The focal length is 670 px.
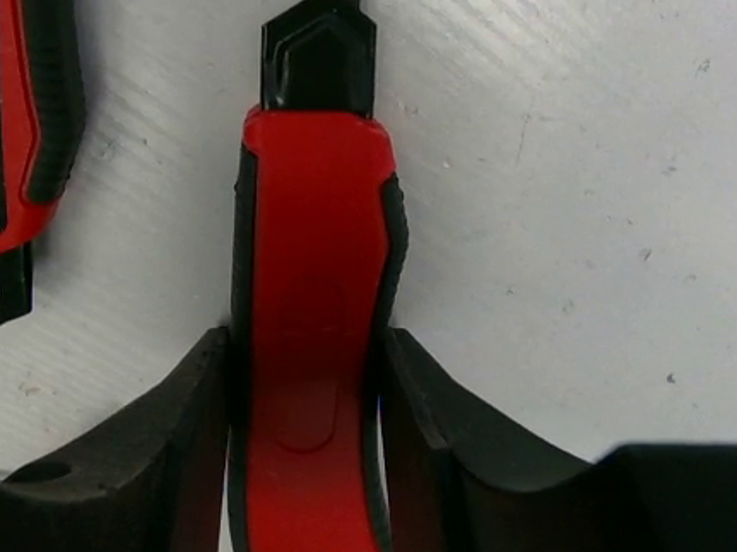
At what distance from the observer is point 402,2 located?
11.7 cm

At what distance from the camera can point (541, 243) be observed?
0.485 feet

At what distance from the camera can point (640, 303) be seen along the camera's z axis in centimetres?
16.0

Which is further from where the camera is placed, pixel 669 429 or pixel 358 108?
pixel 669 429

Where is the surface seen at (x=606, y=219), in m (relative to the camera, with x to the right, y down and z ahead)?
(0.050, -0.012, 0.147)

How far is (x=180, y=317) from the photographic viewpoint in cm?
14.6

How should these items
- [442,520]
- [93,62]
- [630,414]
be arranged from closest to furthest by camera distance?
[442,520]
[93,62]
[630,414]

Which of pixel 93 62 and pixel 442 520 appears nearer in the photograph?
pixel 442 520

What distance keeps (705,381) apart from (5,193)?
0.166 m

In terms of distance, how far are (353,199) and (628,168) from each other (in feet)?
0.197

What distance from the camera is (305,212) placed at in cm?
12.0

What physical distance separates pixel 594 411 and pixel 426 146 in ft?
0.288

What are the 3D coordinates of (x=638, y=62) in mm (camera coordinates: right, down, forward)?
(51, -41, 129)

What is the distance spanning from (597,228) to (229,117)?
0.266 ft

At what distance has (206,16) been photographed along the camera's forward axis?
0.113 meters

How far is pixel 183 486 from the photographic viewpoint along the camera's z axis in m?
0.088

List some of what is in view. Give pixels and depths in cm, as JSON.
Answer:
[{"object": "red-and-black utility knife", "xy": [306, 320], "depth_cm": 12.9}]

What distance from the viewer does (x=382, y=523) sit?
15.8cm
